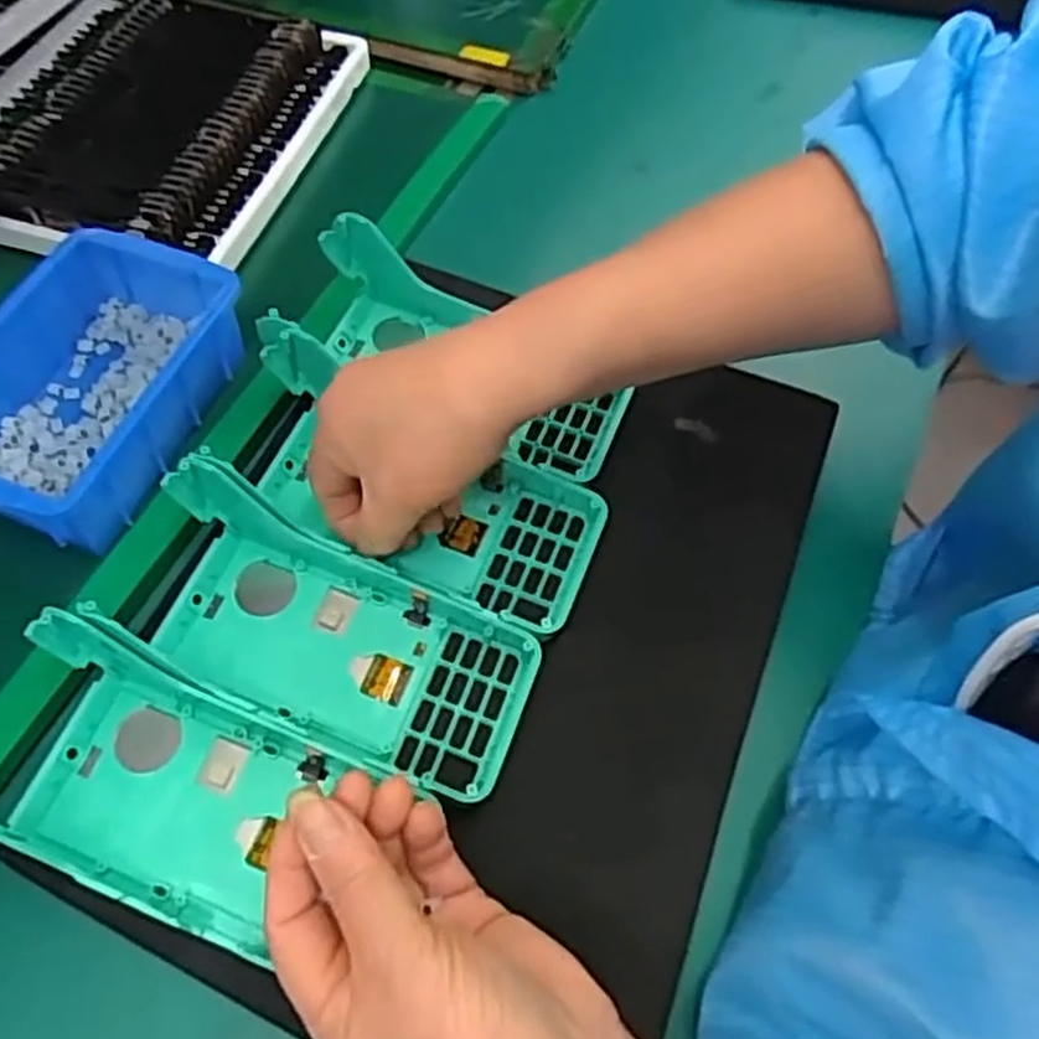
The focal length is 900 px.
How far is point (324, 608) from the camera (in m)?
0.34
